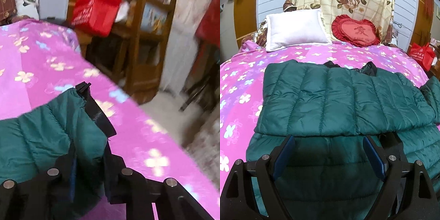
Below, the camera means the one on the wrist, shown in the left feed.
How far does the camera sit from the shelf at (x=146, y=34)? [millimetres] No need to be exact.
About 753 millimetres.
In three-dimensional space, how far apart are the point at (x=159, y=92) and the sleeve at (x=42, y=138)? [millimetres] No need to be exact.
~1291 millimetres
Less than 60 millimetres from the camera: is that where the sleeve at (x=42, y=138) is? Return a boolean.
False
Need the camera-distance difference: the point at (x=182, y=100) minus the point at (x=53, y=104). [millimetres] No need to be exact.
Around 1196 millimetres deeper.
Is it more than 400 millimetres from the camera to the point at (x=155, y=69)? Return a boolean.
True
